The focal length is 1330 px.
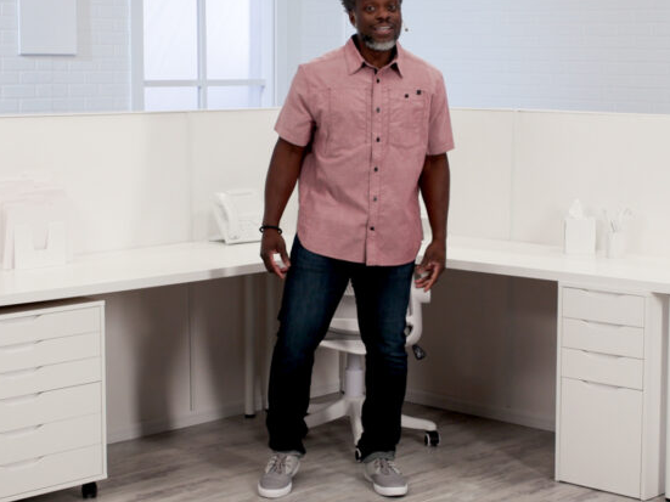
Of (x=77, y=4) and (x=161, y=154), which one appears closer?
(x=161, y=154)

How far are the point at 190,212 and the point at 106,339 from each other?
0.52m

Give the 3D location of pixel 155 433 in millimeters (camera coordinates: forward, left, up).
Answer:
(4476, 605, -613)

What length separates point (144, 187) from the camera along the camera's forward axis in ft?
14.2

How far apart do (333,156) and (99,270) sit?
2.54 ft

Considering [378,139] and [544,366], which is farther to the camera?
[544,366]

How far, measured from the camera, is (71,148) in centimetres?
412

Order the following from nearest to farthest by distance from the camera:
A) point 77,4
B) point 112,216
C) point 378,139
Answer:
1. point 378,139
2. point 112,216
3. point 77,4

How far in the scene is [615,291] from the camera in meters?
3.74

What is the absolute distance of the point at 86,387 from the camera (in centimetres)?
362

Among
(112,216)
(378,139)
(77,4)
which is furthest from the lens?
(77,4)

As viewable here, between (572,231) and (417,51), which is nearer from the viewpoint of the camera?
(572,231)

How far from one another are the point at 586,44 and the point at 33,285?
3588 millimetres

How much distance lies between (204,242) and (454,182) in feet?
3.00

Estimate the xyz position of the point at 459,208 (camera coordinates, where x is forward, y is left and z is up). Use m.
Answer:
(4.69, -0.44, 0.15)

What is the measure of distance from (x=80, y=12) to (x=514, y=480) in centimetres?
334

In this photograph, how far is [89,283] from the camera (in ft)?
11.8

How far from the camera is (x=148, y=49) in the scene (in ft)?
21.8

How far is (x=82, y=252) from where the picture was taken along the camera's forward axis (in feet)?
13.7

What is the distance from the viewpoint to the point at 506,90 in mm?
6699

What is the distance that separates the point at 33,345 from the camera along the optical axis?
348 centimetres

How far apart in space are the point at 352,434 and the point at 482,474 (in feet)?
1.85

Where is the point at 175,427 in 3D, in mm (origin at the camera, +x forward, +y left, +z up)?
(4543, 543, -601)
